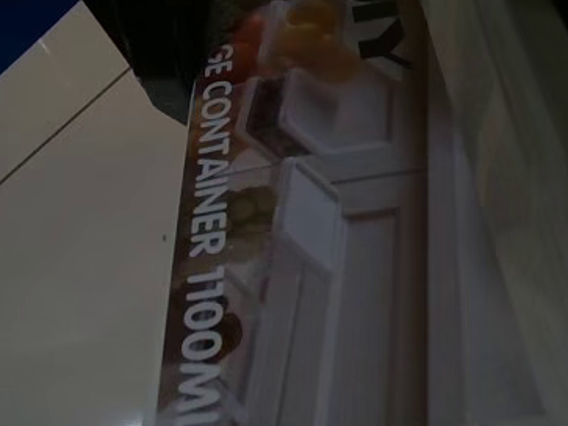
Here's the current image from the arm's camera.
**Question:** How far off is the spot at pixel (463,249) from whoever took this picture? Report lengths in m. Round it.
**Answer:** About 0.08 m.

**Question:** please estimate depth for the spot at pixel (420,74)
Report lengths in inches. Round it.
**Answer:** 4 in from the camera.

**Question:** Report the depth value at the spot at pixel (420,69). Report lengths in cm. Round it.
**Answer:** 9 cm, roughly.

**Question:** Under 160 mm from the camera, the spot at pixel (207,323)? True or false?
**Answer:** True.

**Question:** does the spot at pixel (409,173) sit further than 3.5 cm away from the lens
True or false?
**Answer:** True.

